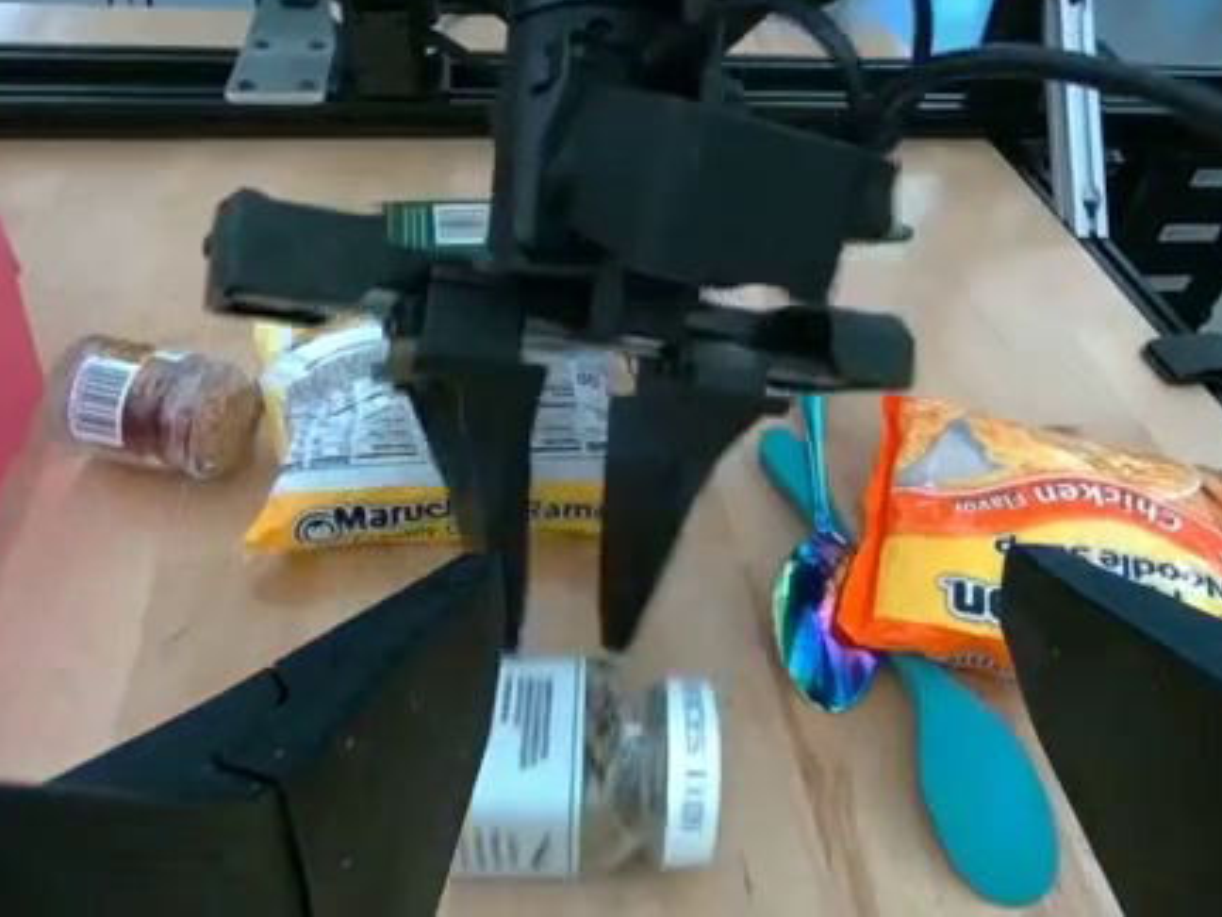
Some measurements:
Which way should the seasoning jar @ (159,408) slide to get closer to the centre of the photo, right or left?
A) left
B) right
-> B) right
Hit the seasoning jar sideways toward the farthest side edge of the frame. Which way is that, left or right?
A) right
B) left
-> A) right
